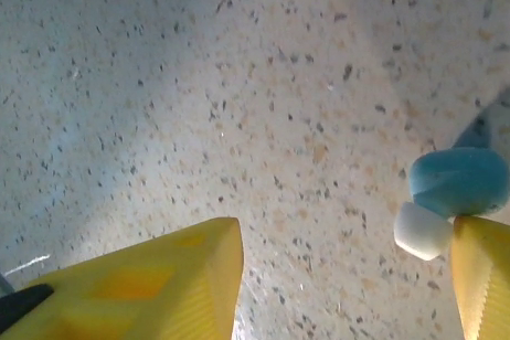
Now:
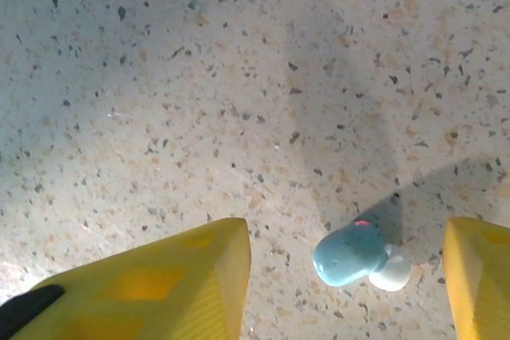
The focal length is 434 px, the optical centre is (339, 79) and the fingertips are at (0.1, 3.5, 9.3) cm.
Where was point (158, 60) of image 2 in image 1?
[205, 19]
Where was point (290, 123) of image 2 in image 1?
[340, 55]
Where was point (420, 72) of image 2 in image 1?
out of view
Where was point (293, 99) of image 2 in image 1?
[338, 27]
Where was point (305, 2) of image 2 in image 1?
out of view
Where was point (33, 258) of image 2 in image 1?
[140, 238]
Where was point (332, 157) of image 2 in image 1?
[394, 87]
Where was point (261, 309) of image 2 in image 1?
[344, 282]
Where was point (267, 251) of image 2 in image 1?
[340, 212]
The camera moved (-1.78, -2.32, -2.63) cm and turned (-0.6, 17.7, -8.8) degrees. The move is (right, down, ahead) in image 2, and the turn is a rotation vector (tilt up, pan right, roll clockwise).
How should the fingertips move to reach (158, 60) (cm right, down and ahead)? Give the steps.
Match in image 1: (205, 19)
Lens distortion: small
Without the rotation = (205, 19) rotated by (0.6, -17.7, 8.8) degrees = (51, -30)
Shift in x = 51 − 158 = -107 px
Pixels from centre = 51 − 339 = -288 px
Depth = (focal length × move right − pixels from centre × move ahead) ÷ shift = (434 × (-1.78) − (-288) × (-2.63)) ÷ (-107) = (-772.52 − 757.44) ÷ (-107) = -1529.96 ÷ (-107) = 14.3 cm
Right of the camera = (x − centre x) × depth ÷ focal length = (158 − 339) × 14.3 ÷ 434 = -6.0 cm
Down from the camera = (y − centre y) × depth ÷ focal length = (60 − 79) × 14.3 ÷ 434 = -0.6 cm
From the fingertips = (right, down, depth) − fingertips = (-6.0, -0.6, 14.3) − (0.1, 3.5, 9.3) = (-6.1, -4.1, 5.0) cm
Between the fingers? no
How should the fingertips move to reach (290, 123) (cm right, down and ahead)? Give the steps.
Match in image 1: (340, 55)
Lens distortion: small
Without the rotation = (340, 55) rotated by (0.6, -17.7, 8.8) degrees = (206, 39)
Shift in x = 206 − 290 = -84 px
Pixels from centre = 206 − 339 = -133 px
Depth = (focal length × move right − pixels from centre × move ahead) ÷ shift = (434 × (-1.78) − (-133) × (-2.63)) ÷ (-84) = (-772.52 − 349.79) ÷ (-84) = -1122.31 ÷ (-84) = 13.4 cm
Right of the camera = (x − centre x) × depth ÷ focal length = (290 − 339) × 13.4 ÷ 434 = -1.5 cm
Down from the camera = (y − centre y) × depth ÷ focal length = (123 − 79) × 13.4 ÷ 434 = 1.4 cm
From the fingertips = (right, down, depth) − fingertips = (-1.5, 1.4, 13.4) − (0.1, 3.5, 9.3) = (-1.6, -2.1, 4.1) cm
Between the fingers? no
